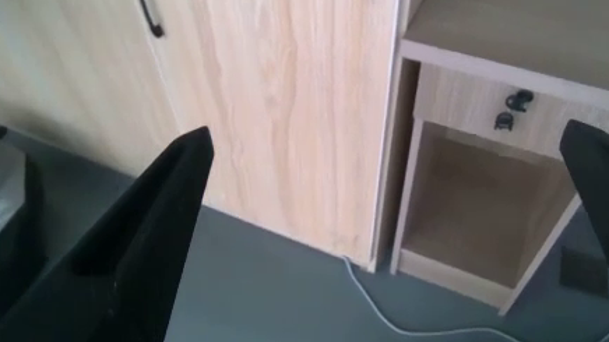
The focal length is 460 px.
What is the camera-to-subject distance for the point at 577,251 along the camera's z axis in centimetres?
102.3

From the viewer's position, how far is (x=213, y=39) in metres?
0.69

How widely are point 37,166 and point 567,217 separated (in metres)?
1.05

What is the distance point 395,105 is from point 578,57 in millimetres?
240

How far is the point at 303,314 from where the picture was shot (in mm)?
992

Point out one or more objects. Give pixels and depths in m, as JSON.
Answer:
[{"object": "cupboard", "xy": [273, 66], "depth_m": 0.681}]

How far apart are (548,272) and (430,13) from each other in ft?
2.35

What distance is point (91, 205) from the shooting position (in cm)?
117.2

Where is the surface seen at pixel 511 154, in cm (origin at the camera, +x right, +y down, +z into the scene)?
(48.9, -3.9, 104.2)

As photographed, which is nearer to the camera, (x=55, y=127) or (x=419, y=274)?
(x=419, y=274)

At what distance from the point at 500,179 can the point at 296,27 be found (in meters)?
0.67

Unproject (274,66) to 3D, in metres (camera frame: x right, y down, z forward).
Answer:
(-0.044, -0.155, 0.680)

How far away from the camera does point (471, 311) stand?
0.97 metres

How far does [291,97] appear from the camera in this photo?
0.71 m

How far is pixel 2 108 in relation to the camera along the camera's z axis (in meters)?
1.18

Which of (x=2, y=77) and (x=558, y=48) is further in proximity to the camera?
(x=2, y=77)

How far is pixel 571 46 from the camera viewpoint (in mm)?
539

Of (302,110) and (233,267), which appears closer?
(302,110)
